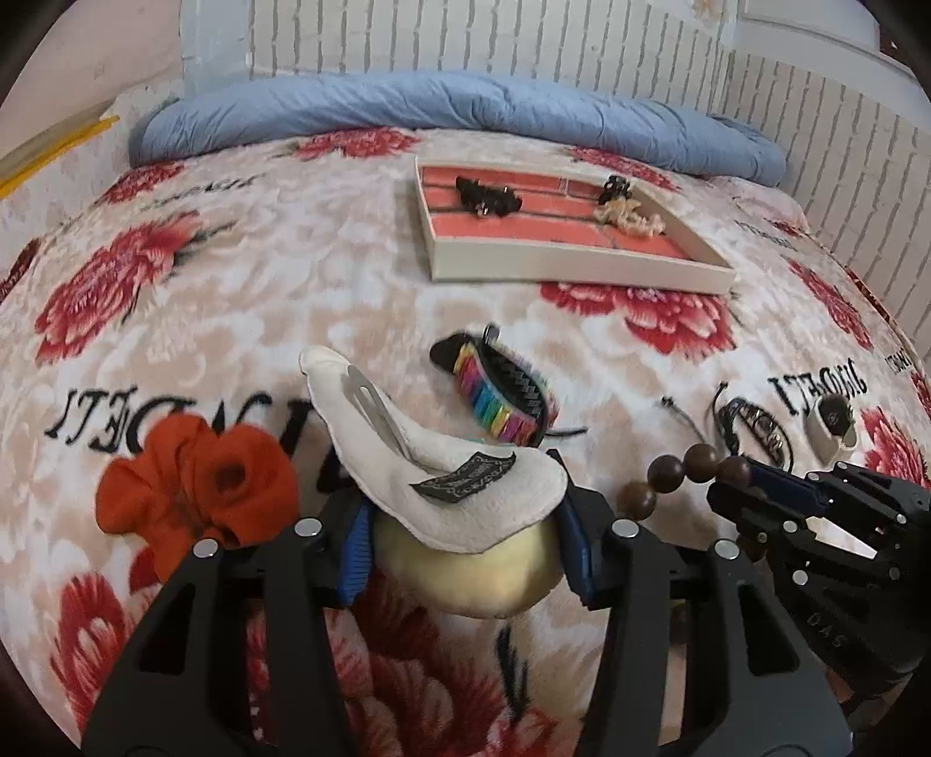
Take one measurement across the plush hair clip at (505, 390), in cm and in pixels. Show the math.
True span ≈ 3.9 cm
Edges: (475, 417), (532, 368)
Apparent span = √((532 - 475)² + (417 - 368)²) = 75 px
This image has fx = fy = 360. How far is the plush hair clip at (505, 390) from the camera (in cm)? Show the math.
Depth = focal length · true span / apparent span = 360 · 3.9 / 75 = 18.7 cm
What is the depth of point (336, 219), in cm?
32.3
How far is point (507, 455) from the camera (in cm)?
10.9
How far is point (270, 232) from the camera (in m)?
0.303
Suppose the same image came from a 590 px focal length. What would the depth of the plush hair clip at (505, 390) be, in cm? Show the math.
Depth = focal length · true span / apparent span = 590 · 3.9 / 75 = 30.7 cm
